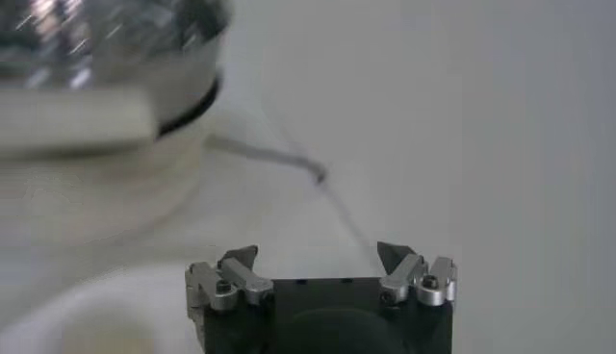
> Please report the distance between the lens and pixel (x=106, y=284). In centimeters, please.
29.9
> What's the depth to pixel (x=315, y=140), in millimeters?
553
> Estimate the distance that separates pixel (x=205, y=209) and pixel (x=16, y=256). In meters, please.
0.179
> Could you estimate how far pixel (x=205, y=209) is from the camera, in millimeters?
398
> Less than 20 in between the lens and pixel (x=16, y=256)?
yes
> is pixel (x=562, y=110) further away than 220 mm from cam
yes
